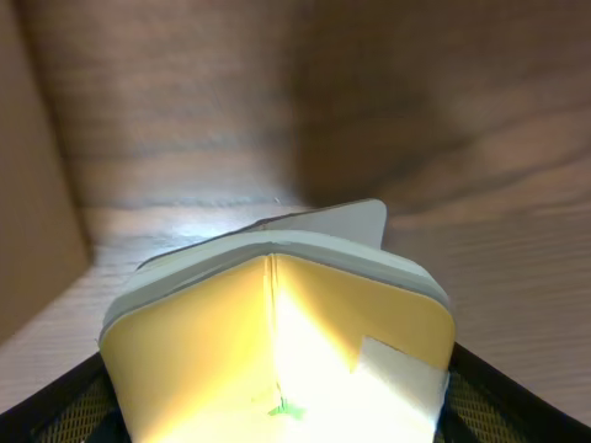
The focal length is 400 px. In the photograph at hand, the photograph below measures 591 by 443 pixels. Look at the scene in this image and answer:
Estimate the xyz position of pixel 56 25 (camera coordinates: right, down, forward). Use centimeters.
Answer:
(-10.6, -8.7, 17.3)

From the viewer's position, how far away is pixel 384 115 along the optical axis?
0.181 meters

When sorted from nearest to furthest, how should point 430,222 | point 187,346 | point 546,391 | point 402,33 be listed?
point 187,346
point 402,33
point 430,222
point 546,391

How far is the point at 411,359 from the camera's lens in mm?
71

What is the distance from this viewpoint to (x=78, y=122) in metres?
0.186

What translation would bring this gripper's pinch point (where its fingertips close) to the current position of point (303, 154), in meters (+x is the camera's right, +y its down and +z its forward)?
(0.006, -0.066, 0.093)

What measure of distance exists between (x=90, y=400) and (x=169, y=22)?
0.522 feet

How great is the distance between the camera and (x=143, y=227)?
0.201 m

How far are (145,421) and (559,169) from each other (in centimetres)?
19.9

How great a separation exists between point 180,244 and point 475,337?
16.4cm

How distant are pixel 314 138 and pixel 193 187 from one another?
2.48 inches

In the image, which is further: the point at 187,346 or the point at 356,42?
the point at 356,42

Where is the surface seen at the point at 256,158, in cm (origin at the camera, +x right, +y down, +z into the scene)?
(-1.8, -3.0, 18.9)

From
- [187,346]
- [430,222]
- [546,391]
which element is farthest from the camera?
[546,391]

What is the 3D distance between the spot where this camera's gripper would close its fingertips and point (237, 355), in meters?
0.028

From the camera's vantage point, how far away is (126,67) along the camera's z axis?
17.8cm

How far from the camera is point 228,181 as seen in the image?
0.193m

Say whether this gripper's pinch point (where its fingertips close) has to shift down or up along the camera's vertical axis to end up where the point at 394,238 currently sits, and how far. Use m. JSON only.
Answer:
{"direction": "up", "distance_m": 0.026}

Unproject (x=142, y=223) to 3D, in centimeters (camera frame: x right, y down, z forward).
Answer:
(-7.8, 0.1, 20.1)

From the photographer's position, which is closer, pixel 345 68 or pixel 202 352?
pixel 202 352

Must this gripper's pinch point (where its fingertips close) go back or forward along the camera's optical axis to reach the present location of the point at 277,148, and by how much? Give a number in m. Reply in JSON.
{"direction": "forward", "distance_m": 0.092}

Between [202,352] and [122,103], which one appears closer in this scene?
[202,352]

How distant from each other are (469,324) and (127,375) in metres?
0.191

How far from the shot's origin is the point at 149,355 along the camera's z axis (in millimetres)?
68

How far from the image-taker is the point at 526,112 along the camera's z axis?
180 mm

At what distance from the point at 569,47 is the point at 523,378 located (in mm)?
170

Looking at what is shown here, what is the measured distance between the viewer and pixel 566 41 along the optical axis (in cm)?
17.0
